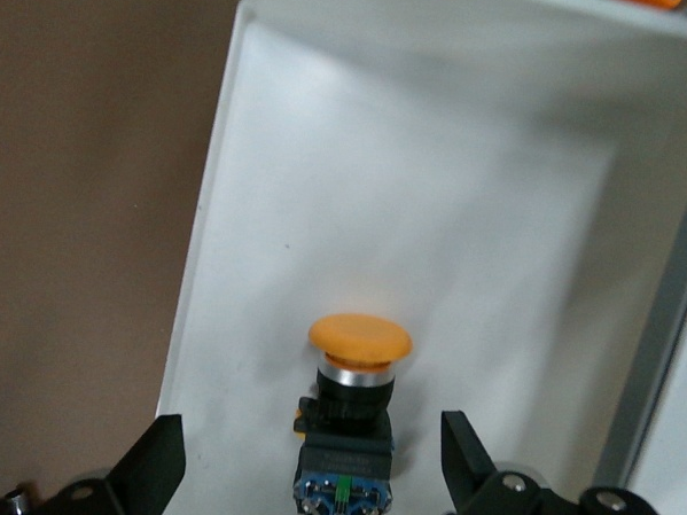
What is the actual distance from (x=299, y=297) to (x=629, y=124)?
0.19 m

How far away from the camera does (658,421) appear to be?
0.18 m

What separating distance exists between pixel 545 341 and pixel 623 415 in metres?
0.06

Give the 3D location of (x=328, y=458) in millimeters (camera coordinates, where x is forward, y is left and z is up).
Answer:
(220, 7, -100)

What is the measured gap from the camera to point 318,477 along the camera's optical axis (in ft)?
0.72

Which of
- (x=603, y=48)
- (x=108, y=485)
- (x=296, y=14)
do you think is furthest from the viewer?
(x=296, y=14)

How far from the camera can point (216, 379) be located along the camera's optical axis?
0.25 metres

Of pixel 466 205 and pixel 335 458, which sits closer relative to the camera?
pixel 335 458

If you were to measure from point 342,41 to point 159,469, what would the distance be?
209 millimetres

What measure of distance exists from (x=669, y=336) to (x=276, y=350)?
18.8 centimetres

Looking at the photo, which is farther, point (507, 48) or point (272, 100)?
point (272, 100)

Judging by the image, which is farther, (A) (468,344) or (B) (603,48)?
(A) (468,344)

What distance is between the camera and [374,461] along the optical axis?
0.22 metres

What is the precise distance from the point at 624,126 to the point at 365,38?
13.7 cm

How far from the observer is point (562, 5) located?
169 mm

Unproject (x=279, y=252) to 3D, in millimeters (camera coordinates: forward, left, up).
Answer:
(246, 36, 2)

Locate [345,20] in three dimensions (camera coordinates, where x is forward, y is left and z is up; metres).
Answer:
(0.214, -0.001, 0.115)

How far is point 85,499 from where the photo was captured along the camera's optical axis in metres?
0.10

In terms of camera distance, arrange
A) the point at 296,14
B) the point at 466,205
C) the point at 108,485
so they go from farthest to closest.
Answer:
the point at 466,205, the point at 296,14, the point at 108,485

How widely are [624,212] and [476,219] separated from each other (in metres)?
0.07

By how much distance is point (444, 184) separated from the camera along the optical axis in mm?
240

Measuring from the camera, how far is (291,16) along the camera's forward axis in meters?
0.22

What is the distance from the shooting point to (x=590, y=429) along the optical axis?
21.3 cm
